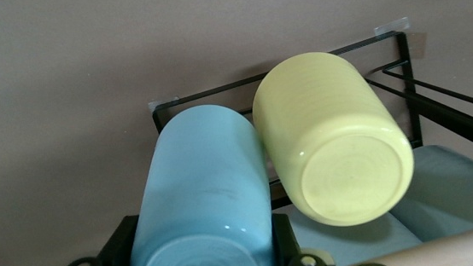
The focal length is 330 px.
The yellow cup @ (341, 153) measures 5.9 cm across.
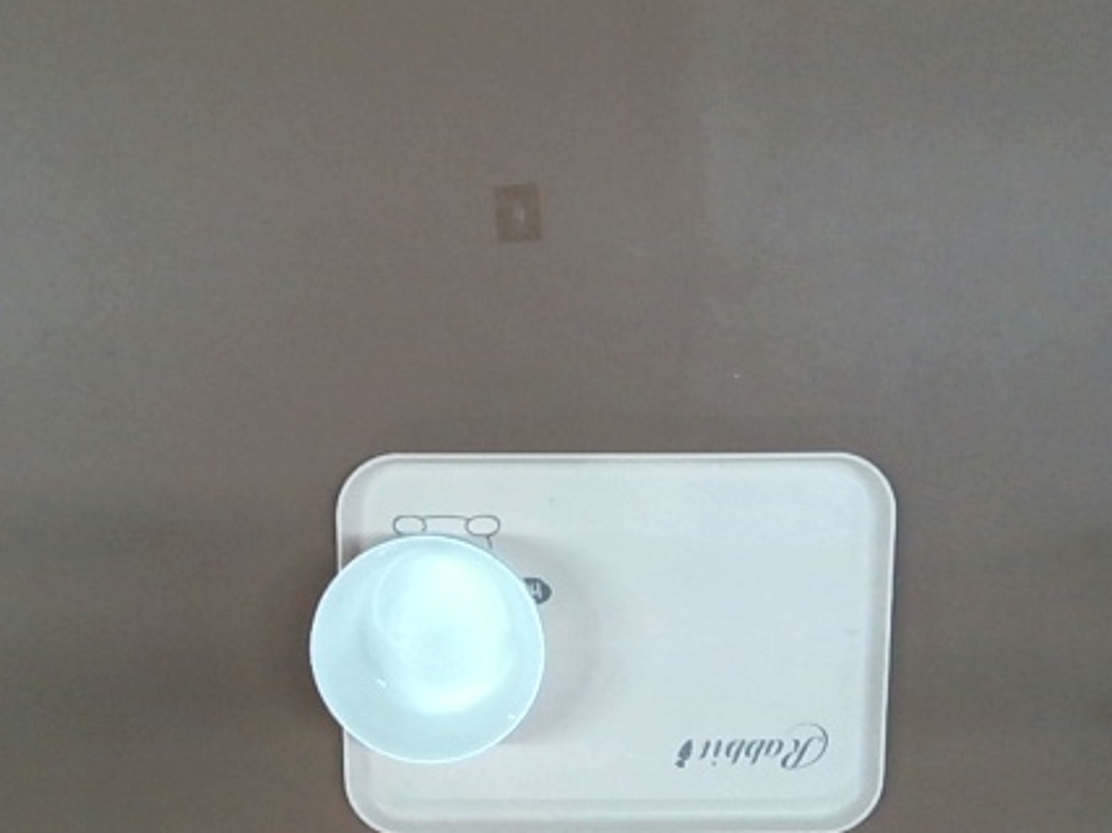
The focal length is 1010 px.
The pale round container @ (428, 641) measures 11.8 cm across.
